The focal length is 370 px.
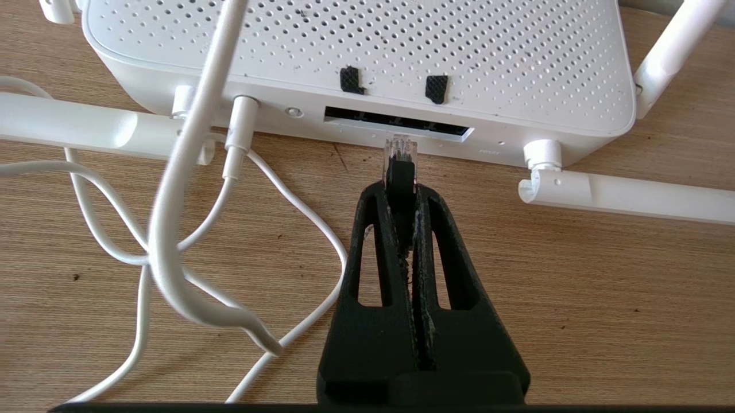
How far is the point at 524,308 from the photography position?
5.97 inches

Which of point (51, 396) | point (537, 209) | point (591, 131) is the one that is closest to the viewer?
point (51, 396)

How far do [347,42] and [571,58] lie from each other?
89 millimetres

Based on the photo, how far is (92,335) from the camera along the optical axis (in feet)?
0.40

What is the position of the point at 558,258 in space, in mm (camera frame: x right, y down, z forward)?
(82, 21, 161)

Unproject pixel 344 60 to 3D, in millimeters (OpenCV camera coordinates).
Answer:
(-9, -52, 126)

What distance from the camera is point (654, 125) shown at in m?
0.19

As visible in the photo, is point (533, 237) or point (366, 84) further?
point (533, 237)

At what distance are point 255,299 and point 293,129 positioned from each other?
0.07 meters

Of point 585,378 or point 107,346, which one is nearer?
point 107,346

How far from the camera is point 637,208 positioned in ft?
0.48

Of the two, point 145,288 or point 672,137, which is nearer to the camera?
point 145,288

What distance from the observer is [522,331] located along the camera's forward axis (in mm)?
149

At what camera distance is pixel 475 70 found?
13.5 cm

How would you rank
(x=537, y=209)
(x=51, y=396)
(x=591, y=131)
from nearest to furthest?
(x=51, y=396) < (x=591, y=131) < (x=537, y=209)

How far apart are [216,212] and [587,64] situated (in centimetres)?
15.1

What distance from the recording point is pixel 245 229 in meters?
0.14

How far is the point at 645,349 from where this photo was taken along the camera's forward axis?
156mm

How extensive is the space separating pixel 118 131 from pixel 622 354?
208mm

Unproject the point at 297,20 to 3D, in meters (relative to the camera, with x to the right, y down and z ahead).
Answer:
(-0.025, -0.066, 0.127)

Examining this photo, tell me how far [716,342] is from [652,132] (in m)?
0.10

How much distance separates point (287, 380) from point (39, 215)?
0.11m

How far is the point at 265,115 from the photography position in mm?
139
